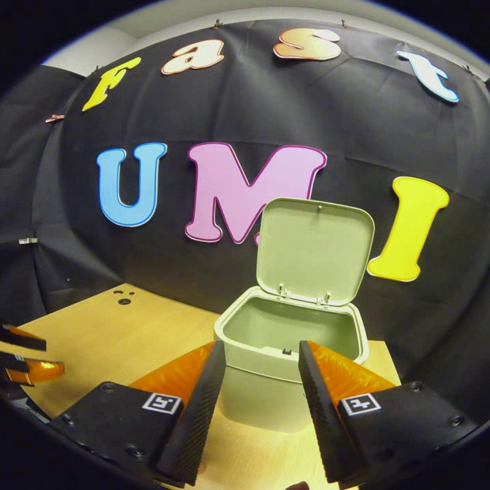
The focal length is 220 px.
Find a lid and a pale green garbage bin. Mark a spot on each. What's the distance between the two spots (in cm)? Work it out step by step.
Lid: pixel (315, 232), depth: about 34.3 cm
Pale green garbage bin: pixel (297, 308), depth: about 39.1 cm
Gap in the image plane: about 15.7 cm
Depth gap = 39.1 - 34.3 = 4.8 cm
Straight-line distance = sqrt(gap in the image plane^2 + depth gap^2) = sqrt(15.7^2 + 4.8^2) = 16.4 cm
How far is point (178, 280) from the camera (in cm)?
70.5
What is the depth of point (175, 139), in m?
0.506
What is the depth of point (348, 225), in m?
0.321
